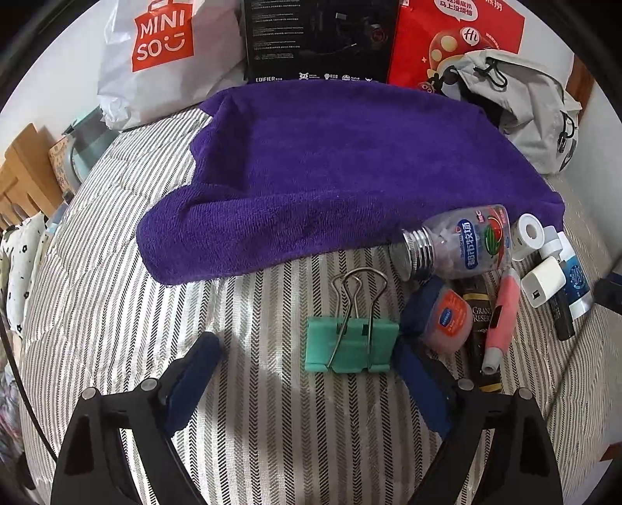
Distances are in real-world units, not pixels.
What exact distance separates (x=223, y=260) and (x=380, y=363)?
0.094m

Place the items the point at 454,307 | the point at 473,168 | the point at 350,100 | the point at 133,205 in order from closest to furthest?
the point at 454,307
the point at 133,205
the point at 473,168
the point at 350,100

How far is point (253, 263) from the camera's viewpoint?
12.8 cm

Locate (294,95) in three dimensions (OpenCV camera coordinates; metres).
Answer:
(-0.014, -0.195, 0.215)

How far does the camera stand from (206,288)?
0.128 m

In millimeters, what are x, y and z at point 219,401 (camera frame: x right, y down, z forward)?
(-43, 65, 98)

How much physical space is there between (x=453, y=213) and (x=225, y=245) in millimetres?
121

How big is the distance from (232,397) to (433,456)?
0.353 ft

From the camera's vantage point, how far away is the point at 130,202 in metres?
0.168

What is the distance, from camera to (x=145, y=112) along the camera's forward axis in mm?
225

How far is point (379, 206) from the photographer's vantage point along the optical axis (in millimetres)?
115

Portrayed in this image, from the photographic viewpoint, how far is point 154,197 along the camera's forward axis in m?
0.169

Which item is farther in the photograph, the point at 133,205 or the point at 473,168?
the point at 473,168

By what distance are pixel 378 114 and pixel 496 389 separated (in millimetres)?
284

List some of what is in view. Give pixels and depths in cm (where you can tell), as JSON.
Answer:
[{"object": "white charger", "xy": [542, 281]}, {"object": "red paper bag", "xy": [455, 39]}, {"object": "blue-capped orange jar", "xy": [443, 315], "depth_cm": 10.0}, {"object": "clear bottle", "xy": [455, 244]}, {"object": "wooden headboard", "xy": [19, 175]}, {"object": "white Miniso bag", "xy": [155, 58]}]

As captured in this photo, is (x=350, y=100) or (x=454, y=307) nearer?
(x=454, y=307)

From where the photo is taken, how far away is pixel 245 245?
0.387 feet

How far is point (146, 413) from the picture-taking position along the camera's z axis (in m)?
0.050
